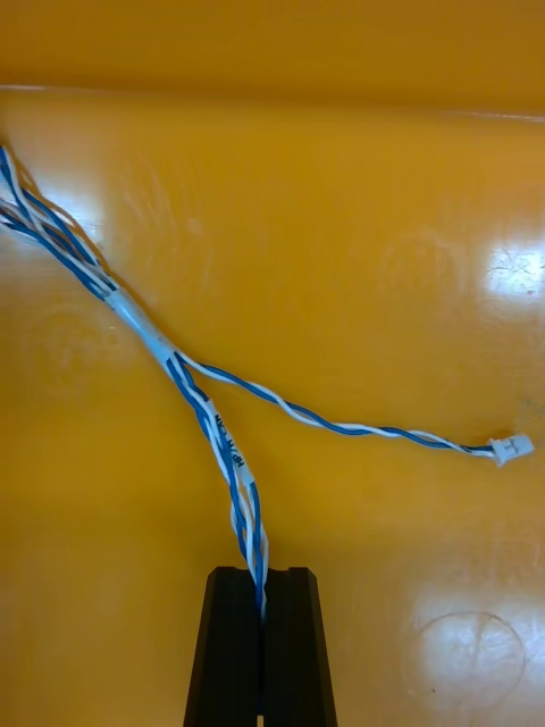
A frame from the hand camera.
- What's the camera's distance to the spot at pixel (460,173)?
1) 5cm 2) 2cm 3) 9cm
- 3)
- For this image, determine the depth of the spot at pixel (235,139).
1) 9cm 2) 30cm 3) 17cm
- 1)
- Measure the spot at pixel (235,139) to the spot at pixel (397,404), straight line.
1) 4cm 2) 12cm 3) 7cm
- 3)
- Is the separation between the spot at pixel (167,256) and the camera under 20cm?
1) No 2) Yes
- 2)
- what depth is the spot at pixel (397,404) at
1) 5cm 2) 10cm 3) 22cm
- 2)
